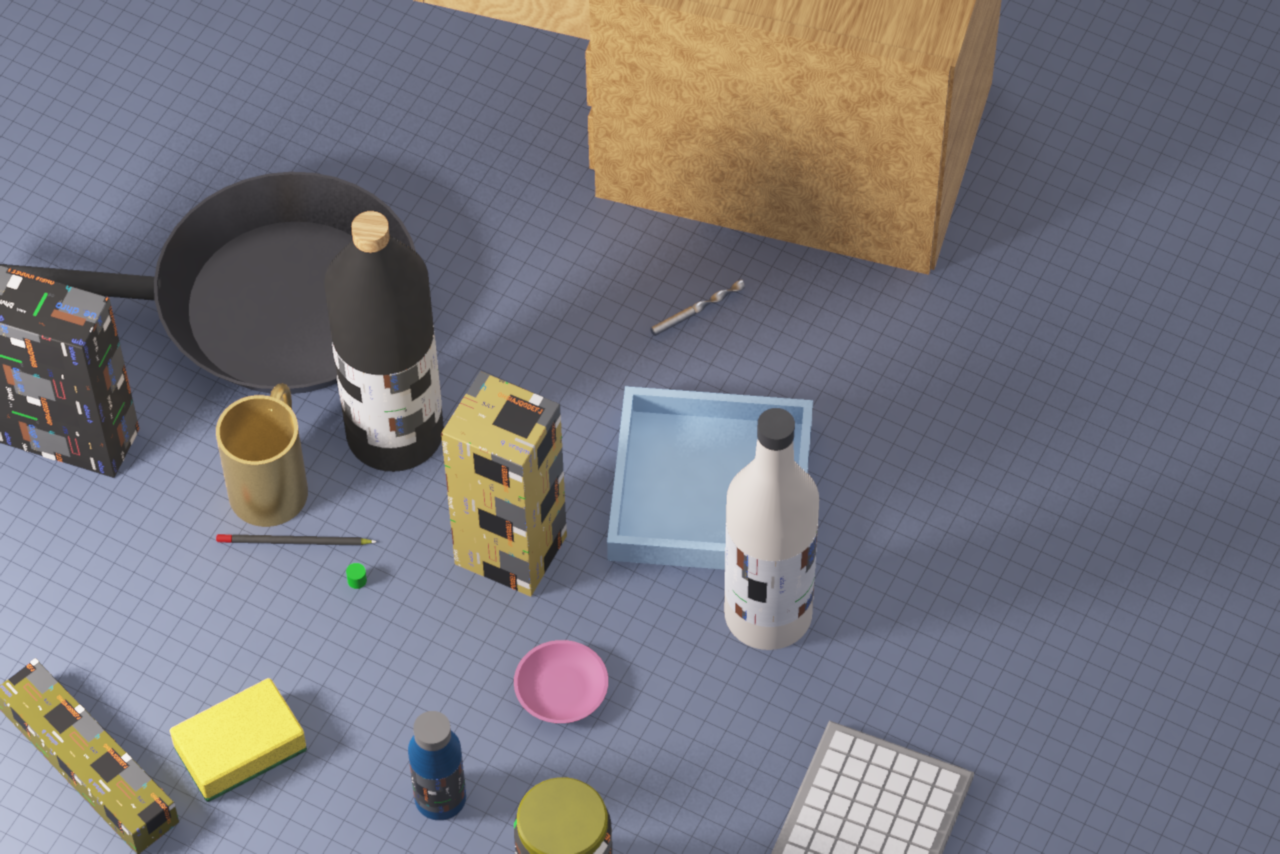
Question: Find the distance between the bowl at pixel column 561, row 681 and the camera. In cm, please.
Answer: 313 cm

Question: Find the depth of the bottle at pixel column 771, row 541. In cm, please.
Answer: 299 cm

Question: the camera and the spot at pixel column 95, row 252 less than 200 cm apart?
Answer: No

